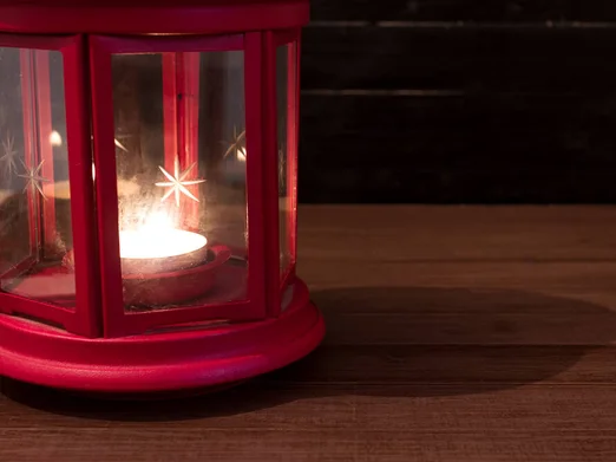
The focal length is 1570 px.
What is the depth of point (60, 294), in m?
0.662
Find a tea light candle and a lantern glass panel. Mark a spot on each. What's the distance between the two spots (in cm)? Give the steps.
Tea light candle: pixel (161, 248), depth ≈ 67.9 cm
Lantern glass panel: pixel (181, 176), depth ≈ 67.2 cm
Offset in the image plane ≈ 3.2 cm
Depth offset = 67.9 - 67.2 = 0.7 cm
Straight-line distance = √(offset in the image plane² + depth offset²) = √(3.2² + 0.7²) = 3.3 cm
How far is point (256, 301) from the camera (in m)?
0.672
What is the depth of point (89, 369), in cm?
64.7
